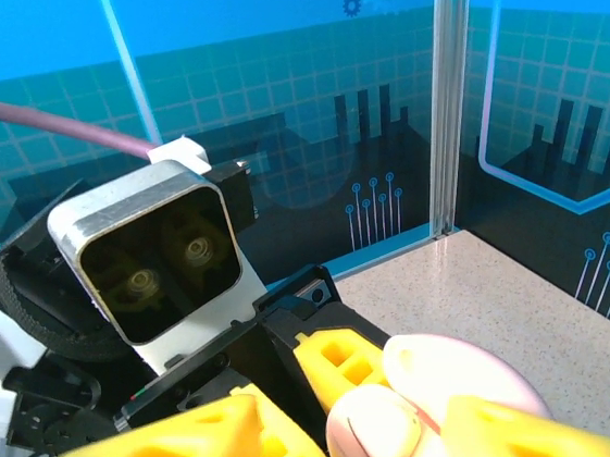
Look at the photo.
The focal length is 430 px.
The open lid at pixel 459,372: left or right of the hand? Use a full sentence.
In this image, the open lid at pixel 459,372 sits on the gripper's right.

